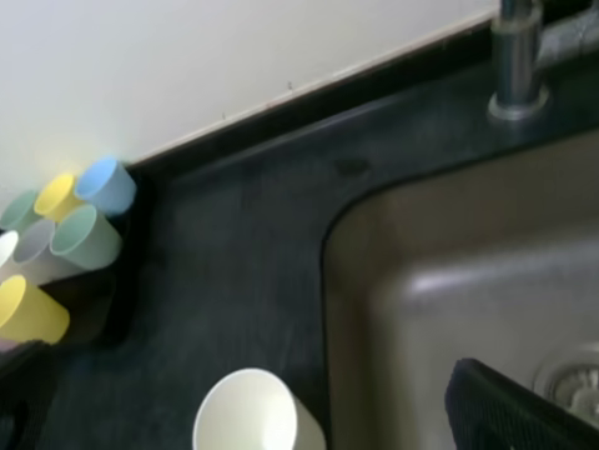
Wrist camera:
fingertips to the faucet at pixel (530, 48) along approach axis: 32.6 cm
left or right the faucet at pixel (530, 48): Right
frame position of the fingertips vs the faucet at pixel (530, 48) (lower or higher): Lower
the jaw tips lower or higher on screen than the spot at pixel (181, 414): Higher
